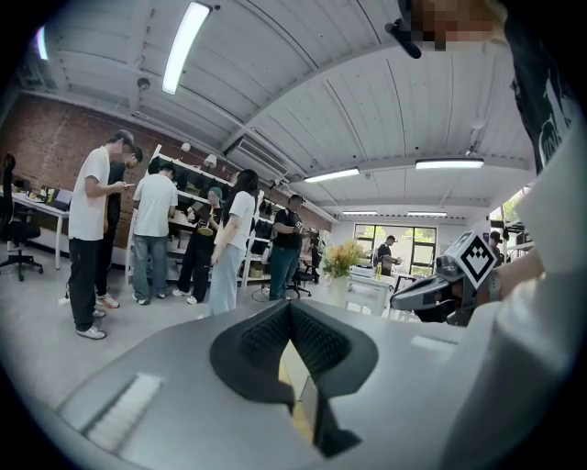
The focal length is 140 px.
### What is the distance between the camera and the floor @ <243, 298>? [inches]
87.0 inches

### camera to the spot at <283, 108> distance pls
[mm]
1735 millimetres

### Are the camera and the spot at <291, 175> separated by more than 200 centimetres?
yes

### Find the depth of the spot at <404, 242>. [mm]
4935 millimetres

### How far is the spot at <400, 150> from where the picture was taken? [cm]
197.6 centimetres

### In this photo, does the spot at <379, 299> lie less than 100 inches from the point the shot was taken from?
yes

